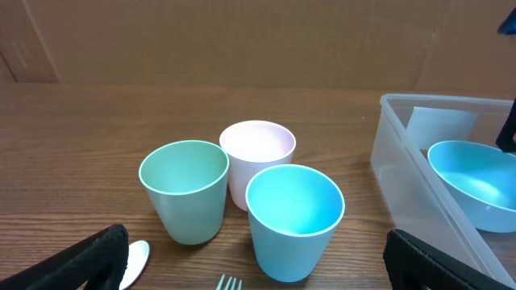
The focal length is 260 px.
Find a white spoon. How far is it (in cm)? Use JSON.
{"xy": [139, 248], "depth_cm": 24.9}
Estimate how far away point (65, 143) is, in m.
0.396
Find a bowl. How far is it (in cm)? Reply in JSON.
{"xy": [476, 169], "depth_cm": 34.0}
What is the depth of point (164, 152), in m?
0.255
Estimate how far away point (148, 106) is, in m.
0.503
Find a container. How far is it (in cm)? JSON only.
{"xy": [423, 119], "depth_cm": 33.5}
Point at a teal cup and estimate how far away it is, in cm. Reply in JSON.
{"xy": [183, 169], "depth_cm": 27.5}
